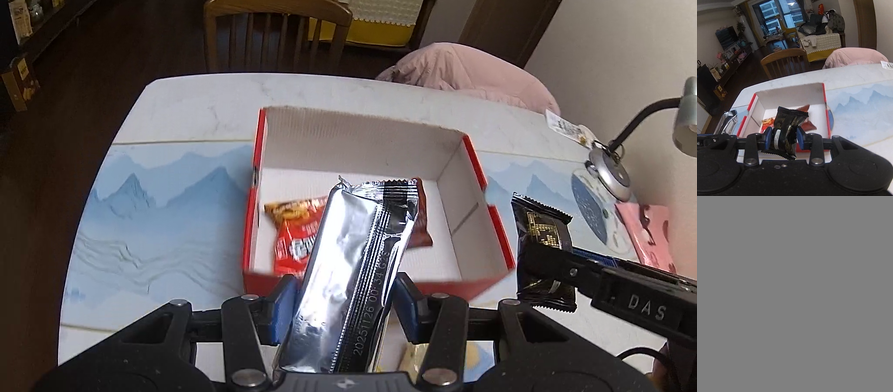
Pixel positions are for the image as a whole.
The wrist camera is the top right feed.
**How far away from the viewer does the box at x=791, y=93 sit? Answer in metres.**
0.435m

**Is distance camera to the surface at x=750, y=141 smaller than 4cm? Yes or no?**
No

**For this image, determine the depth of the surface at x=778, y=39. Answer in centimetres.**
323.8cm

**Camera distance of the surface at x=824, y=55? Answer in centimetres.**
193.6cm

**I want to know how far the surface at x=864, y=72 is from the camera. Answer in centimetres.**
53.5cm

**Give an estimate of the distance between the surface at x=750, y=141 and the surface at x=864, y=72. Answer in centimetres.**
65.1cm

